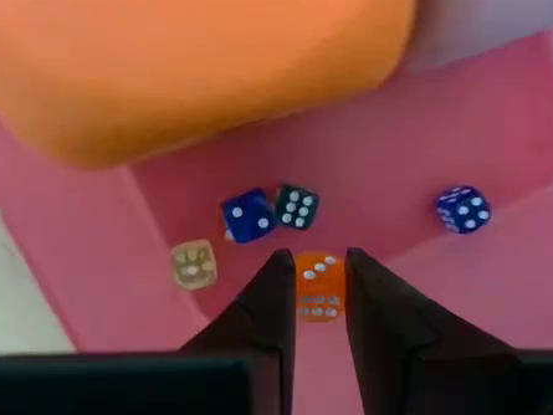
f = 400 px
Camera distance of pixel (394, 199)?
~15.4 centimeters.

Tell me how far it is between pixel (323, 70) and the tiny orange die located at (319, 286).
~5.6 centimeters.

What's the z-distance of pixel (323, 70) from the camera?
~6.4 centimeters.

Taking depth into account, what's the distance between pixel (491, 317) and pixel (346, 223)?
~7.5 centimeters.

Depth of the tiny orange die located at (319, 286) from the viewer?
~10.2 centimeters.

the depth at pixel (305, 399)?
~15.7 centimeters.

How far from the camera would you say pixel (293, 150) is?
~14.7 centimeters.

